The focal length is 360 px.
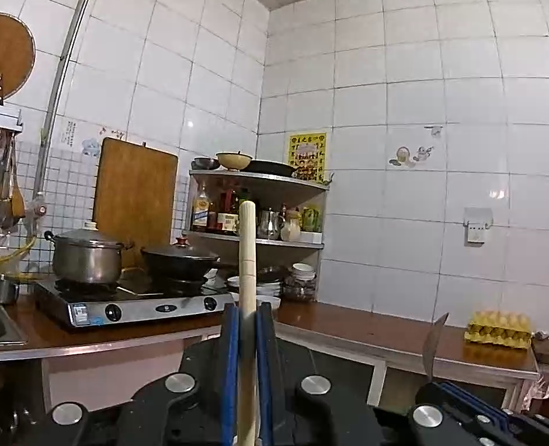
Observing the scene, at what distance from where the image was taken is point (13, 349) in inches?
25.99

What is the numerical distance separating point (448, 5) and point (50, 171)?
221.5 cm

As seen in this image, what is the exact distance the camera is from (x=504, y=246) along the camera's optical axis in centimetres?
144.2

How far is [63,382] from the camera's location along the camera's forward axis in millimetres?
799

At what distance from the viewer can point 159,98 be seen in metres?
1.663

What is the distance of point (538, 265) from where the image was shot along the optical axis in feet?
4.377

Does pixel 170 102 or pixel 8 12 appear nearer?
pixel 8 12

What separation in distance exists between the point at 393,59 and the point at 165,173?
1405 mm

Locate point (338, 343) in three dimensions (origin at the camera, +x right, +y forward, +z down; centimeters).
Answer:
(23.9, 125.9, 43.9)

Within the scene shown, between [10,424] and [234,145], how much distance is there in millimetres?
1871

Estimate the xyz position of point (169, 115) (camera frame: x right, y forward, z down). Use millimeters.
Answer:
(-526, 1726, -548)

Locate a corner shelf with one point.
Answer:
(263,198)

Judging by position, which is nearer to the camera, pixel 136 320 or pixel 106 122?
pixel 136 320

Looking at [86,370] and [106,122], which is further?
[106,122]

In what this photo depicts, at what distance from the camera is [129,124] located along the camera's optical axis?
5.030 feet

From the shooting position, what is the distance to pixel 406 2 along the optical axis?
1.777m

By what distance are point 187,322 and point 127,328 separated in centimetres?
24.8

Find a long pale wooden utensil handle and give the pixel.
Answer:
(245, 380)

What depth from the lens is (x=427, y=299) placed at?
5.355ft

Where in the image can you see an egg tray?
[499,328]
